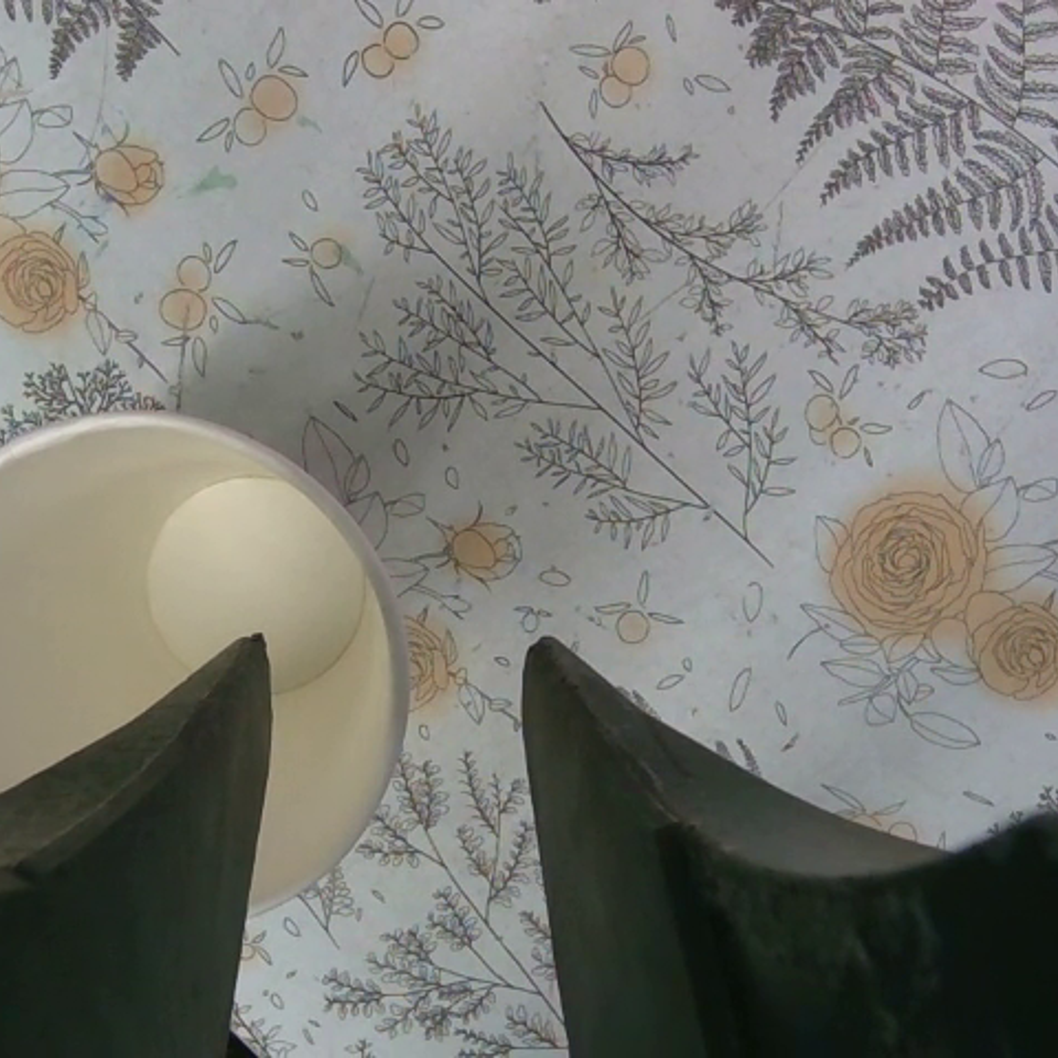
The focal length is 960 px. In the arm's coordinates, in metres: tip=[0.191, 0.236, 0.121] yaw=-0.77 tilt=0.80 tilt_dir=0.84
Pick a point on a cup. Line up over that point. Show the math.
Cup: at (133, 541)
Where the gripper would land: (418, 572)
Offset right in the picture ~ -0.068 m
Offset up in the picture ~ 0.012 m
Picture right, in the arm's axes = (cos(yaw), sin(yaw)) = (cos(-0.77), sin(-0.77)) = (0.718, -0.696)
Picture up, in the arm's axes = (-sin(yaw), cos(yaw)) = (0.696, 0.718)
Move = offset right * picture right + offset up * picture up = -0.068 * (0.718, -0.696) + 0.012 * (0.696, 0.718) = (-0.040, 0.056) m
Goal = tip + move = (0.191, 0.236) + (-0.040, 0.056) = (0.151, 0.292) m
Length of the move = sqrt((-0.040)**2 + 0.056**2) = 0.069 m
Lined up before the move (within 0.02 m)? 0.069 >= 0.02, so no
